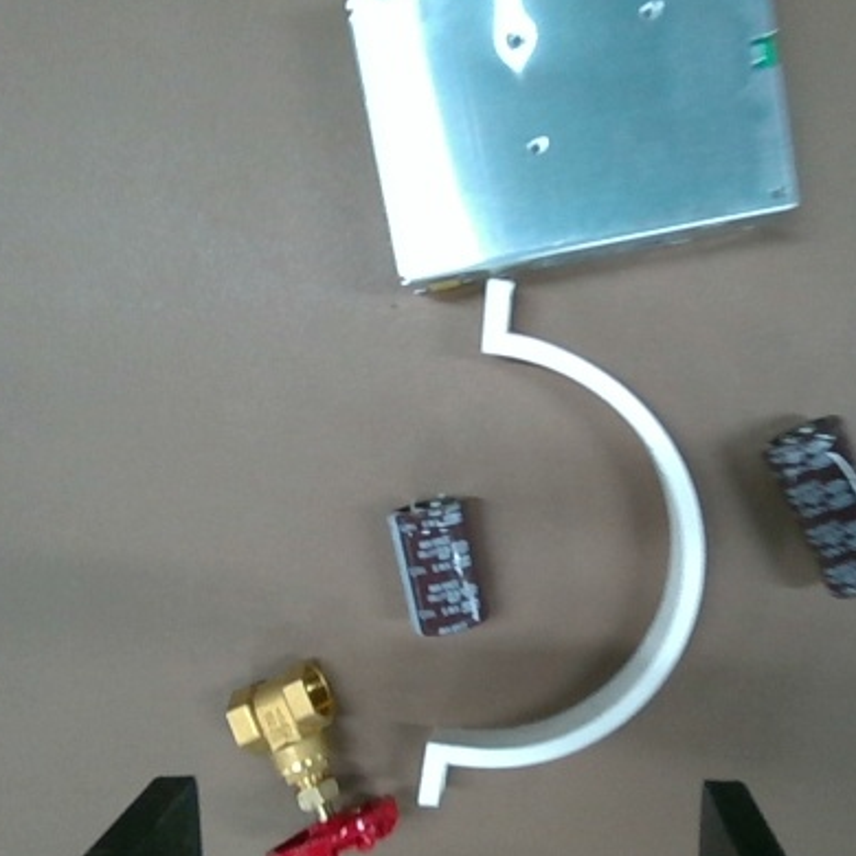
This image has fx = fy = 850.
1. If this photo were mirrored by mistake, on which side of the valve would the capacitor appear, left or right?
Left.
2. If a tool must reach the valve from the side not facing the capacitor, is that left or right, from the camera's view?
Left.
